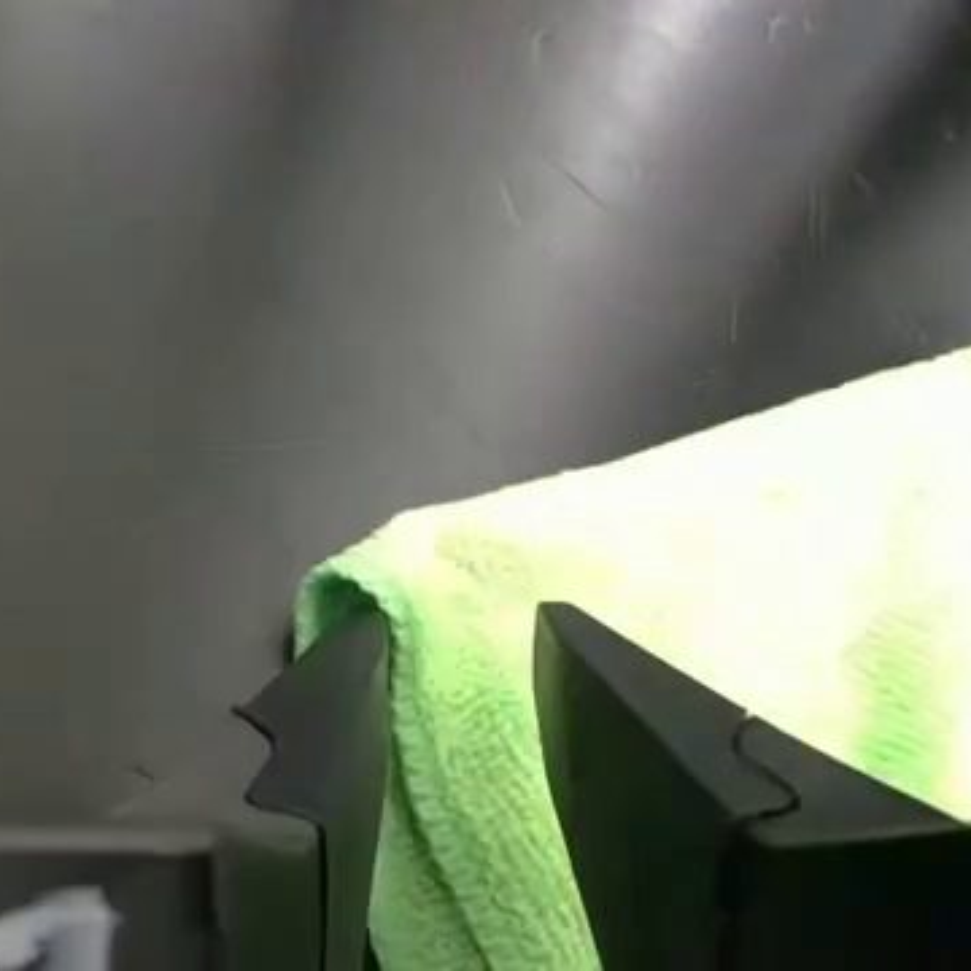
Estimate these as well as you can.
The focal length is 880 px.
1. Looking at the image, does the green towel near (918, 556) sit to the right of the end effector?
Yes.
